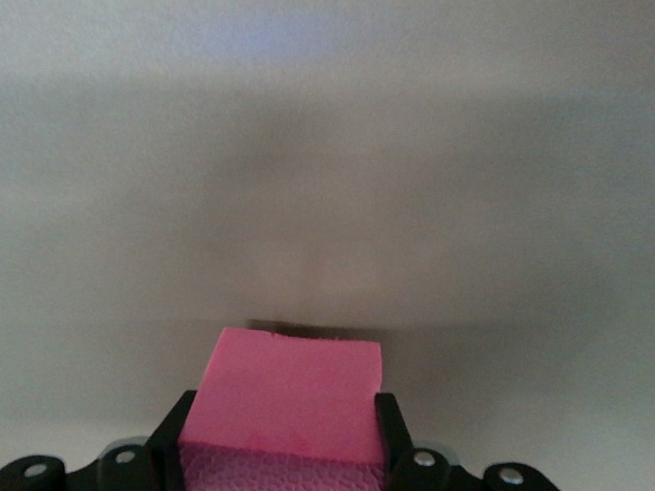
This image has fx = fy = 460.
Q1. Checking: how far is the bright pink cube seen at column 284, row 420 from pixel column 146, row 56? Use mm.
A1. About 116 millimetres apart.

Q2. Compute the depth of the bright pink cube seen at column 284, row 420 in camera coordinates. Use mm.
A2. The depth is 129 millimetres.

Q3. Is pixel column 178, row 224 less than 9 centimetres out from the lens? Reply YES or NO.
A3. NO.

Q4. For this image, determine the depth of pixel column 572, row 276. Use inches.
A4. Roughly 6.8 inches from the viewpoint.

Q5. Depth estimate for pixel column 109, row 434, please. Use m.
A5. 0.208 metres or so.

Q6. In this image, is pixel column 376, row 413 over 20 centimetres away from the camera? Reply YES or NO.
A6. NO.

